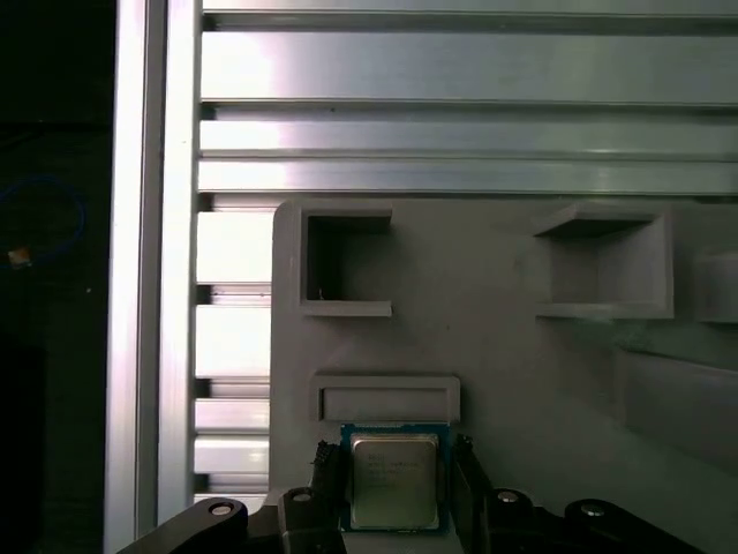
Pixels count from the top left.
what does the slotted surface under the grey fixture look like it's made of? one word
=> Aluminium
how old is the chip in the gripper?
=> Can't tell from the photo
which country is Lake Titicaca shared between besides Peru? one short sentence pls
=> Peru shares Lake Titicaca with Bolivia.
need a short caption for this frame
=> Gripper holding a CPU over a grey fixture
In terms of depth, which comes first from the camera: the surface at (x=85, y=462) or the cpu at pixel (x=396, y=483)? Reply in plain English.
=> Going with the cpu at pixel (x=396, y=483).
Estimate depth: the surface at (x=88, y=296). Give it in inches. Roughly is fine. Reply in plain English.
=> About 42 inches from the camera.
